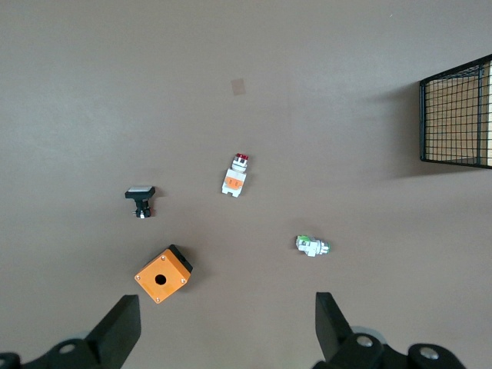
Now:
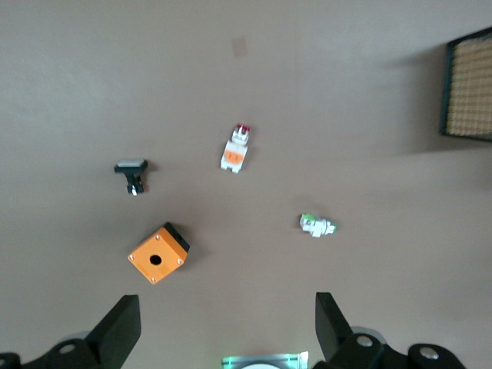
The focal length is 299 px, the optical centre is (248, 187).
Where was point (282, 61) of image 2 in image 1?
[276, 98]
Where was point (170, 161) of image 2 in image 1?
[175, 187]
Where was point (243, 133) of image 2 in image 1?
[242, 161]
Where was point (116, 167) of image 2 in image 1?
[127, 193]
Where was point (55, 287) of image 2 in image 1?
[64, 308]
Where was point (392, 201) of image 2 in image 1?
[381, 222]
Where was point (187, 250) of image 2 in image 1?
[190, 270]
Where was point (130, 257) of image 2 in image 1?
[136, 277]
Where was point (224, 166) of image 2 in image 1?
[225, 191]
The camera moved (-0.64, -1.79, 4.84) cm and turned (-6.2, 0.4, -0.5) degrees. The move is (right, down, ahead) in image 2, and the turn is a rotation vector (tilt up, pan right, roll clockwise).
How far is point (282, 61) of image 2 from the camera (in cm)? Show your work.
Same point in image 1: (276, 98)
Lens distortion: small
Without the rotation = (276, 98) rotated by (6.2, -0.4, 0.5) degrees = (276, 62)
Disparity in x = 276 − 282 = -6 px, too small to triangulate
Estimated depth ≈ 50.4 cm
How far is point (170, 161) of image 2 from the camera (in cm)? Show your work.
Same point in image 1: (175, 187)
Lens distortion: small
Without the rotation = (175, 187) rotated by (6.2, -0.4, 0.5) degrees = (172, 154)
Disparity in y = 154 − 161 = -7 px, too small to triangulate
Estimated depth ≈ 55.1 cm
